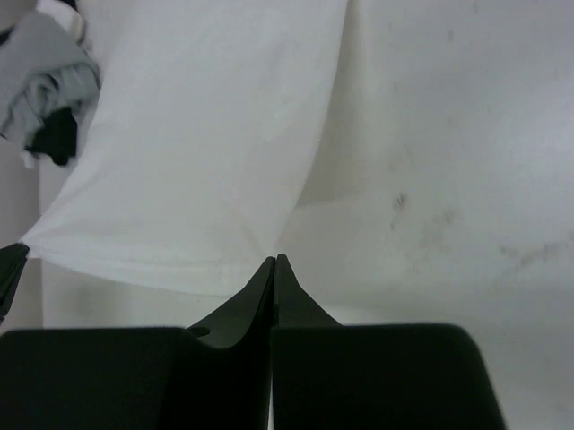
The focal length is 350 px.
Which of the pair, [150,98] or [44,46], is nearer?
[150,98]

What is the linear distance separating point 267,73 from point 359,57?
8.3cm

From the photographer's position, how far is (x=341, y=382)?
31 mm

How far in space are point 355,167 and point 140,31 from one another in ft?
1.160

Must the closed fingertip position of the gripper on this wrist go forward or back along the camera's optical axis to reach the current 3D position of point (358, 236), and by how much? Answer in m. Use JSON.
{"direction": "forward", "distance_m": 0.110}

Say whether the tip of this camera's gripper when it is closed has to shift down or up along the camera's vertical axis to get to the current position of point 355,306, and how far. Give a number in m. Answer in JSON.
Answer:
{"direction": "down", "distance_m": 0.046}

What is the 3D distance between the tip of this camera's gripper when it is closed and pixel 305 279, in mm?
144

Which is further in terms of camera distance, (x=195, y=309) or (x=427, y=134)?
(x=195, y=309)

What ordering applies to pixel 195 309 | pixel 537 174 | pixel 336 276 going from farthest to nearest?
pixel 195 309
pixel 336 276
pixel 537 174

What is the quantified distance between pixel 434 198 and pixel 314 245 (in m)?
0.099

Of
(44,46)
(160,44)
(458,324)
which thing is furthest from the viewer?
(44,46)

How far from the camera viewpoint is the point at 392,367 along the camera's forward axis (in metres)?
0.031

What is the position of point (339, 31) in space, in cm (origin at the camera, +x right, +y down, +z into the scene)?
(3.9, -14.4, 27.1)

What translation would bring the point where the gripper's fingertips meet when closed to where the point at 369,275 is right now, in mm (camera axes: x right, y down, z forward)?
(63, 22, 104)

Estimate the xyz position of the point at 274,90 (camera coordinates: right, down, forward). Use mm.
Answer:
(-12, -108, 298)

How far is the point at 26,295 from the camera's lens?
712mm

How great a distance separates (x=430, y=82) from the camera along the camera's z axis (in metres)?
0.229

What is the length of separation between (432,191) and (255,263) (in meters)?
0.146

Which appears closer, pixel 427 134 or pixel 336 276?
pixel 427 134

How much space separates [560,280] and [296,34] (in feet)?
0.838

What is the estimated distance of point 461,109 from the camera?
0.216 m

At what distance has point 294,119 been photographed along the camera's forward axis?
28.5 cm

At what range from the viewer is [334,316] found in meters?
0.271

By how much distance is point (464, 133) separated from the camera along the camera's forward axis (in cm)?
21.6

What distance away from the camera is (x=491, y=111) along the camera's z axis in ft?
0.676

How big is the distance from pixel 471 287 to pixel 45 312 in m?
0.751

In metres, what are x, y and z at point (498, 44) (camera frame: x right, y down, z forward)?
(0.123, -0.102, 0.205)
